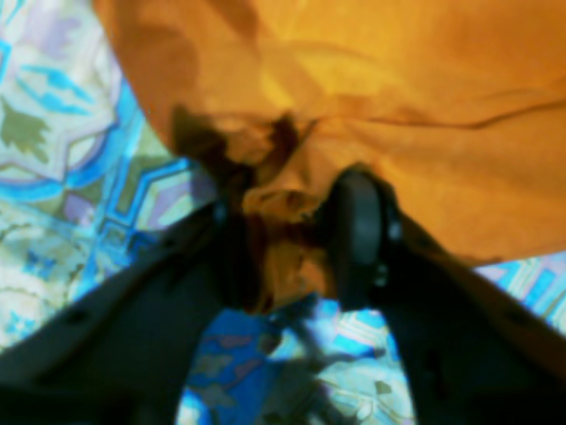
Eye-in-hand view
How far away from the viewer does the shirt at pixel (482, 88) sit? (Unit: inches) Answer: 3.5 in from the camera.
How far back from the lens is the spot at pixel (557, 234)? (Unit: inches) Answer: 3.8 in or so.
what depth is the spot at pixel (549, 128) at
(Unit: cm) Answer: The camera is 8.9 cm from the spot at pixel (549, 128).
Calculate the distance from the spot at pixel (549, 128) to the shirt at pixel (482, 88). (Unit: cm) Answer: 2.4 cm
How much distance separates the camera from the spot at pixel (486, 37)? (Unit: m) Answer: 0.088 m, roughly.
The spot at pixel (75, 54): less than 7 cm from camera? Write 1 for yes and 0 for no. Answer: 0
